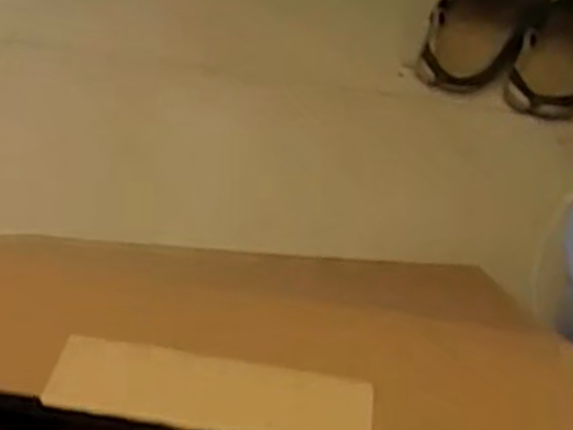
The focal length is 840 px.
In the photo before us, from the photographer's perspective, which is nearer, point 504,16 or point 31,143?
point 504,16

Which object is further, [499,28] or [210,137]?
[210,137]

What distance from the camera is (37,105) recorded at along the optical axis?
1.099 meters

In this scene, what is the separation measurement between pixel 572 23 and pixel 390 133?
25.3 cm

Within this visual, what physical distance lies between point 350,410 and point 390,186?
0.691 metres

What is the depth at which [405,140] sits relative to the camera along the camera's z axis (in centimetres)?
98.7

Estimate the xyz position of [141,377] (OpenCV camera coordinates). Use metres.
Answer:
(-0.064, 0.072, 0.374)

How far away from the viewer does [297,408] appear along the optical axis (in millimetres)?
364

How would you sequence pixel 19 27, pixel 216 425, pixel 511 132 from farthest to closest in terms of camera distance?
pixel 19 27
pixel 511 132
pixel 216 425

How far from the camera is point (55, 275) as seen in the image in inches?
25.90

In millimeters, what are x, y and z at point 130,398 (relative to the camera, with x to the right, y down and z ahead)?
(-67, 79, 363)

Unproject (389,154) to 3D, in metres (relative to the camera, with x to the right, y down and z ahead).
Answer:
(0.124, -0.073, 1.012)

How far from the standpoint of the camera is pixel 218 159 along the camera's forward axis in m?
1.121

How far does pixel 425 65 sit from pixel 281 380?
0.655m

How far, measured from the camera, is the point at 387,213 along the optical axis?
3.496 feet

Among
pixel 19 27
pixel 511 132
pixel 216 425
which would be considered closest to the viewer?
pixel 216 425

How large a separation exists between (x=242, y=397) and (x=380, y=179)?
0.702 metres

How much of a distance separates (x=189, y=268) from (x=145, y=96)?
448 millimetres

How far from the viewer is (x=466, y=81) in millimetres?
949

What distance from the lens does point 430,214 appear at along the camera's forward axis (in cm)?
101.7

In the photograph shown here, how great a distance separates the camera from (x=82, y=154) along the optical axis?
1.152 metres

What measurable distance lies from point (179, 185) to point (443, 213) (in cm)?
36.7

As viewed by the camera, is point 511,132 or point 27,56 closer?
point 511,132
